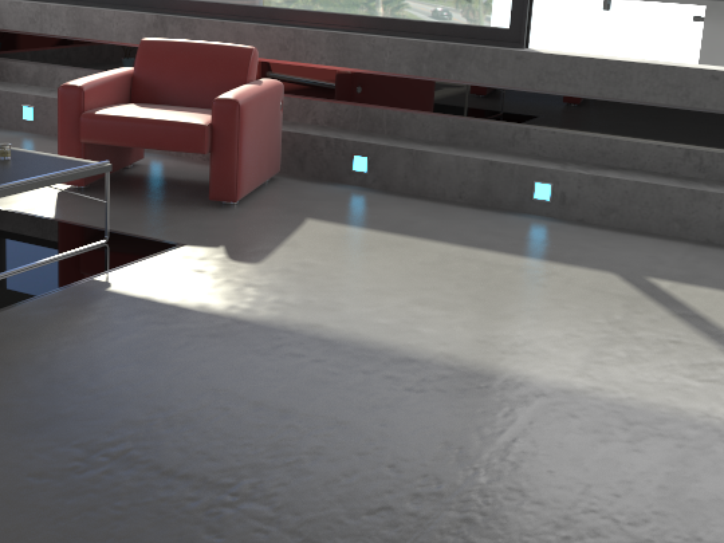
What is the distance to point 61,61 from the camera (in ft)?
30.6

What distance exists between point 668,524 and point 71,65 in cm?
697

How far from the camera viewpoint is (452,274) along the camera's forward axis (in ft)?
19.8

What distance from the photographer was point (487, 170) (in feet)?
24.8

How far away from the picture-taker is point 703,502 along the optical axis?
3.75 meters

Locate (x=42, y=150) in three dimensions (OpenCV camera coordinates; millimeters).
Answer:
(-2305, -870, 8477)

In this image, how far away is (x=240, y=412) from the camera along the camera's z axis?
4.18 metres

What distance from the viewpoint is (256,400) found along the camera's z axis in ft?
14.1

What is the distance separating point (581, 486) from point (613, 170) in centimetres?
394

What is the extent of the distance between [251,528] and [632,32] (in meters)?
7.36

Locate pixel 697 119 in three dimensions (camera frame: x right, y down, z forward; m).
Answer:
(2.04, -0.93, 7.30)

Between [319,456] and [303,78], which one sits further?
[303,78]

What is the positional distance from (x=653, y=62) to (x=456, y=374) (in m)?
3.53

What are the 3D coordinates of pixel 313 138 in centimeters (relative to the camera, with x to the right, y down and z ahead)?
(-33, -90, 805)

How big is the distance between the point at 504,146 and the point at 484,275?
2025mm

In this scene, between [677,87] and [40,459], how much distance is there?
194 inches

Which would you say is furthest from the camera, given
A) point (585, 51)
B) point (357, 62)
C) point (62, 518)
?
point (585, 51)

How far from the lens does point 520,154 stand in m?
7.78

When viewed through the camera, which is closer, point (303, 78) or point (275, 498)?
point (275, 498)

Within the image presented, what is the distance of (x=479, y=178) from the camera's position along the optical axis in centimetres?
759

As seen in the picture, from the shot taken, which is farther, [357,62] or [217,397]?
[357,62]

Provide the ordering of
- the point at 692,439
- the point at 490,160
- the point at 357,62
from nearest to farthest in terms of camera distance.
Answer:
the point at 692,439 < the point at 490,160 < the point at 357,62

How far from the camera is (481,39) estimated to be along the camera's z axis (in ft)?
25.9
